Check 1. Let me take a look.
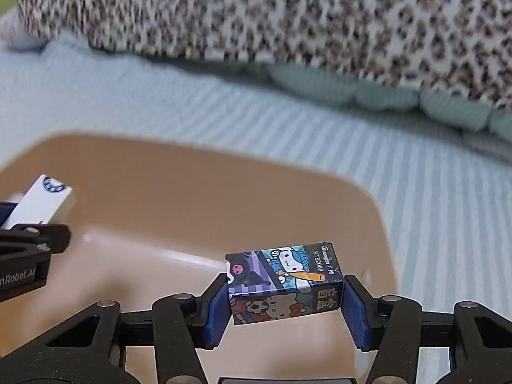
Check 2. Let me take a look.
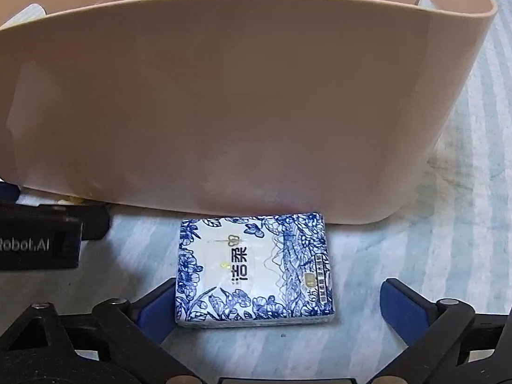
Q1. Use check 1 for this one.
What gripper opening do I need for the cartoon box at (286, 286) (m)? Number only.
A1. 0.027

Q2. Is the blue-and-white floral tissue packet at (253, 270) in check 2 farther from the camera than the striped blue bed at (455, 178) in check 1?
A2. nope

